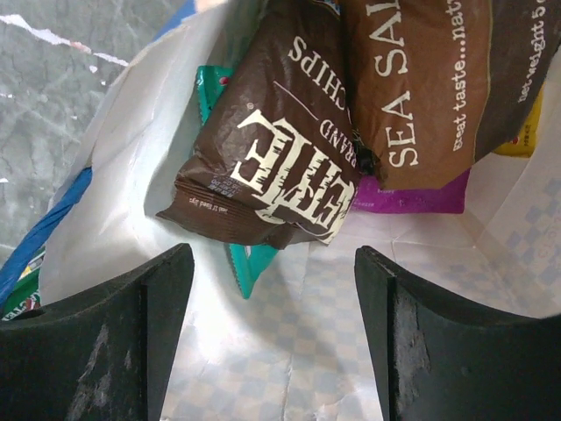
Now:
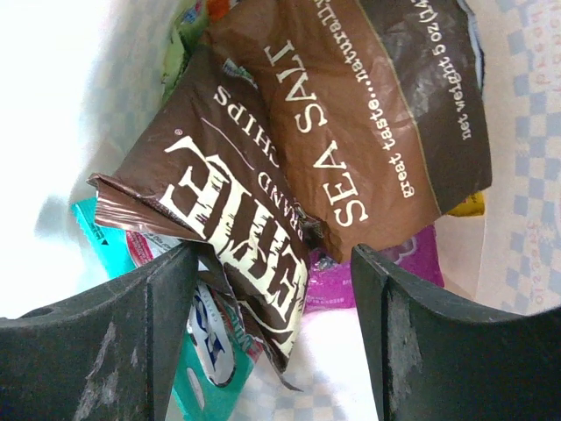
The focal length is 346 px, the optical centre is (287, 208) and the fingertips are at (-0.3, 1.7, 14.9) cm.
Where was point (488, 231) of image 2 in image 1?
[527, 173]
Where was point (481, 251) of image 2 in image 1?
[511, 189]
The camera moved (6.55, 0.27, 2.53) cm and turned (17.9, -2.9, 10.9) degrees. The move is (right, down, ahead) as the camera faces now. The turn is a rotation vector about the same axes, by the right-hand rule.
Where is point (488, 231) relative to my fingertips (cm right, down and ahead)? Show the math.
Match in image 1: (527, 173)
Lens distortion: small
With the camera's turn undone = (527, 173) rotated by (-17.9, 2.9, -10.9) degrees = (552, 234)
Parallax in x = 552 − 488 = 64 px
Pixels from centre = 552 − 287 = 265 px
Depth = (focal length × move right − pixels from centre × move ahead) ÷ parallax = (346 × 6.55 − 265 × 2.53) ÷ 64 = (2266.3 − 670.45) ÷ 64 = 1595.85 ÷ 64 = 24.9 cm
Right of the camera ≈ 14.6 cm
Down from the camera ≈ 1.7 cm
Offset = (right, down, depth) − fingertips = (14.6, 1.7, 24.9) − (-0.3, 1.7, 14.9) = (14.9, 0.0, 10.0) cm
If I closed now, would that point be between the fingertips? no
